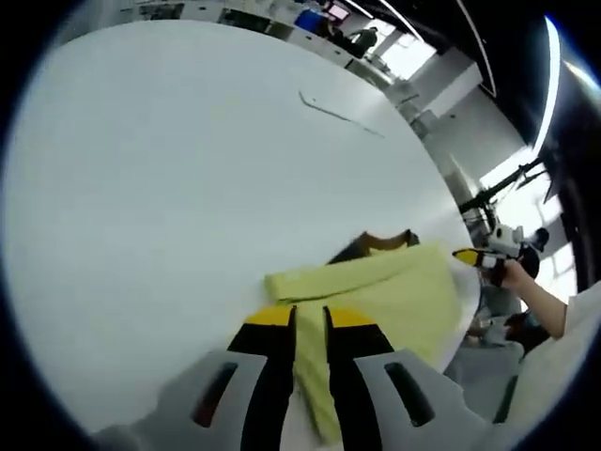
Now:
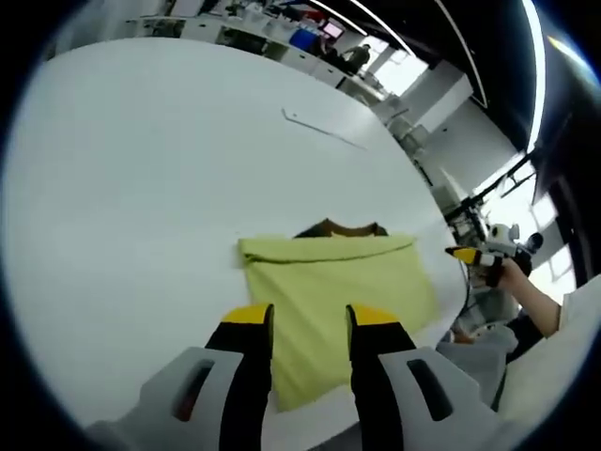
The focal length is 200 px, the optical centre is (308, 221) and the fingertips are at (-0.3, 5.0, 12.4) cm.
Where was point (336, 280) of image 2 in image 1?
[373, 304]
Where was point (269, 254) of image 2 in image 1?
[308, 290]
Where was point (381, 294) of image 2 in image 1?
[415, 314]
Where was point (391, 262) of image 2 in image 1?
[423, 275]
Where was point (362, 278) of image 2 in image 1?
[398, 299]
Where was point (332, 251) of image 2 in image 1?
[371, 271]
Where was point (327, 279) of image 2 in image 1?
[364, 304]
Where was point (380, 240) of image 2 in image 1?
[414, 250]
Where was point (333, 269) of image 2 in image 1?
[371, 291]
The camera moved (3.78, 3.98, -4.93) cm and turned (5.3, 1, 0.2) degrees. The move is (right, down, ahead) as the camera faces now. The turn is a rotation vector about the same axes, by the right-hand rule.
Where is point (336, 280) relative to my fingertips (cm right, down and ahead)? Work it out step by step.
In image 1: (373, 304)
Lens distortion: too large to triangulate
Estimated depth ≈ 24.6 cm
Right of the camera ≈ 3.6 cm
Down from the camera ≈ 7.5 cm
From the fingertips = (right, down, depth) - fingertips = (3.6, 7.5, 24.6) - (-0.3, 5.0, 12.4) = (3.9, 2.5, 12.2) cm
Between the fingers? no
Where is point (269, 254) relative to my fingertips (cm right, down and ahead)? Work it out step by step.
In image 1: (308, 290)
Lens distortion: small
With the camera's turn undone = (308, 290) rotated by (-5.3, -1, -0.2) degrees = (305, 311)
Parallax in y = 311 - 254 = 57 px
Pixels from centre = 311 - 221 = 90 px
Depth = (focal length * move down - pixels from centre * move ahead) / parallax = (200 * 3.98 - 90 * (-4.93)) / 57 = (796 - (-443.7)) / 57 = 1239.7 / 57 = 21.7 cm
Right of the camera = (x - centre x) * depth / focal length = (269 - 308) * 21.7 / 200 = -4.2 cm
Down from the camera = (y - centre y) * depth / focal length = (254 - 221) * 21.7 / 200 = 3.6 cm
From the fingertips = (right, down, depth) - fingertips = (-4.2, 3.6, 21.7) - (-0.3, 5.0, 12.4) = (-3.9, -1.4, 9.3) cm
Between the fingers? no
